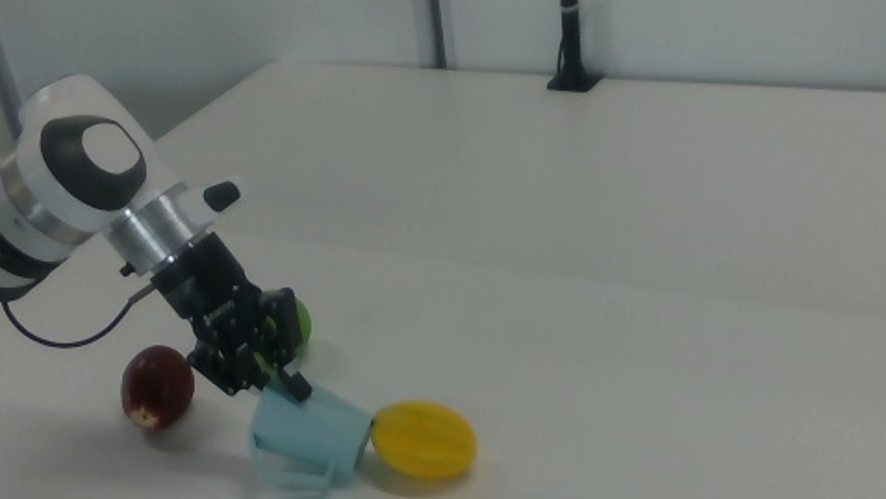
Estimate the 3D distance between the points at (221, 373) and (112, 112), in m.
0.262
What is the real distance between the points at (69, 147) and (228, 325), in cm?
22.4
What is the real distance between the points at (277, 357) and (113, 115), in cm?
26.0
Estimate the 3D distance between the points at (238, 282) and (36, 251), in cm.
18.3
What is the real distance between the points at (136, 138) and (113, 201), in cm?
9.9
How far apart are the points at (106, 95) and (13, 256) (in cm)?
17.4
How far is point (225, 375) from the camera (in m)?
1.072
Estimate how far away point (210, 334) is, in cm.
104.7
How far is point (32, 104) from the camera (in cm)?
96.8
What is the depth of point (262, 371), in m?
1.078
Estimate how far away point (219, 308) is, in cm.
104.1
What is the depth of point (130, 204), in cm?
98.7
